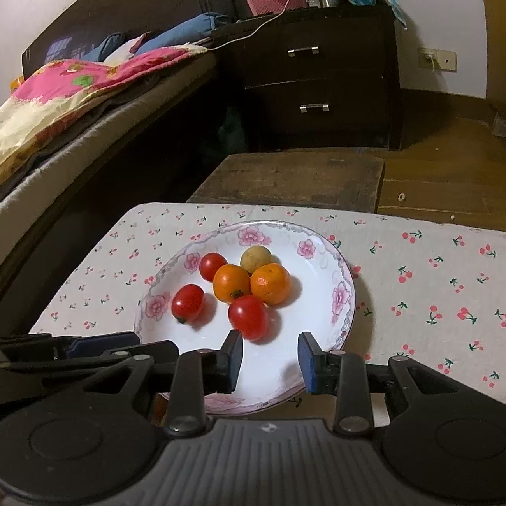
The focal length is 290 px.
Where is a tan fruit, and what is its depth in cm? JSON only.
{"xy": [256, 257], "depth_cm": 25.8}
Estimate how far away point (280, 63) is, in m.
0.734
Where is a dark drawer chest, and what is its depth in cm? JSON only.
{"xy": [316, 79], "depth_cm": 75.1}
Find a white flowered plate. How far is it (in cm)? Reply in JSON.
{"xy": [318, 306], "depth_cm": 23.4}
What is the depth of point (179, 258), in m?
0.282
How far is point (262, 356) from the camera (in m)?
0.222
